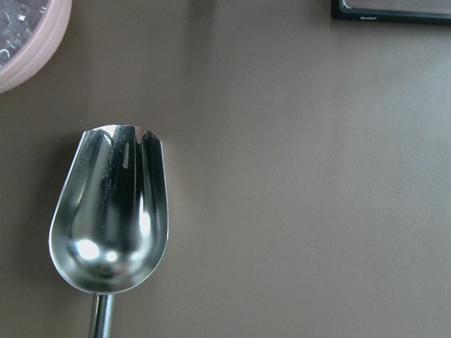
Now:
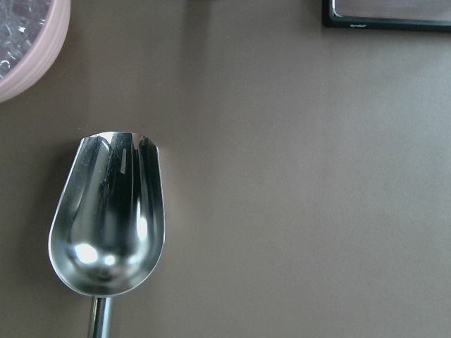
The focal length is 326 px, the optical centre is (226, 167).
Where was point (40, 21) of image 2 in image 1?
[41, 9]
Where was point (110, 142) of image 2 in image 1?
[112, 136]
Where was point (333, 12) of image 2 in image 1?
[343, 3]
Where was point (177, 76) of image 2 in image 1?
[181, 68]
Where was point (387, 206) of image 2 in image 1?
[395, 204]
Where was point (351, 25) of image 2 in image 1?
[362, 18]
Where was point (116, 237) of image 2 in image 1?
[118, 233]
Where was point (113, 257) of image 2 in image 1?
[114, 253]
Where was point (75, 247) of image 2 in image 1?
[76, 243]
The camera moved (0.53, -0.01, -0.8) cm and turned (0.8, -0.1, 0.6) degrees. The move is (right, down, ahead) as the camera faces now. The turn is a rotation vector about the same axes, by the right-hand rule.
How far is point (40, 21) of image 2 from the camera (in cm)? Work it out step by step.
Same point in image 1: (41, 9)
Lens distortion: small
Corrected for the turn = (41, 9) rotated by (-0.8, 0.1, -0.6) degrees = (41, 17)
Shift in y = 17 - 21 = -4 px, too small to triangulate
Depth by eye ≈ 26.1 cm
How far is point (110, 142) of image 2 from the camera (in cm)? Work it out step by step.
Same point in image 1: (112, 136)
Lens distortion: small
Corrected for the turn = (112, 136) rotated by (-0.8, 0.1, -0.6) degrees = (112, 142)
Shift in x = 112 - 110 = 2 px, too small to triangulate
Depth by eye ≈ 30.4 cm
